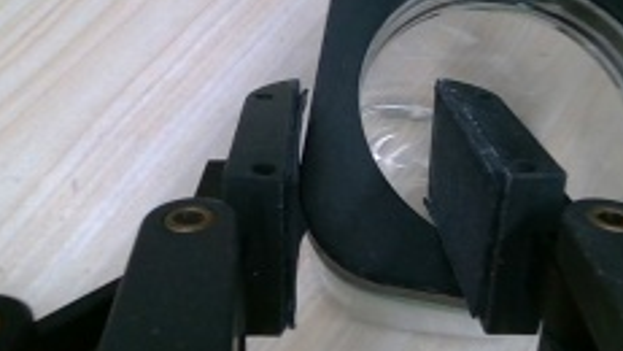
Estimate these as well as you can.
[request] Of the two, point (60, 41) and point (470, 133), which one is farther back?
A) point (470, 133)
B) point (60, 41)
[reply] B
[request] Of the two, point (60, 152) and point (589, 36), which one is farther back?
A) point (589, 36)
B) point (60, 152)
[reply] B
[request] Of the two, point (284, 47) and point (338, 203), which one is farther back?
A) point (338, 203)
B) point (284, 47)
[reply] B
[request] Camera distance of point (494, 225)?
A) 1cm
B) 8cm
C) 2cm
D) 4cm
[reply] B
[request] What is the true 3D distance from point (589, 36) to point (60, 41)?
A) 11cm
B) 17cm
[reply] B
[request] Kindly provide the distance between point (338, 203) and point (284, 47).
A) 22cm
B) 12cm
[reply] B
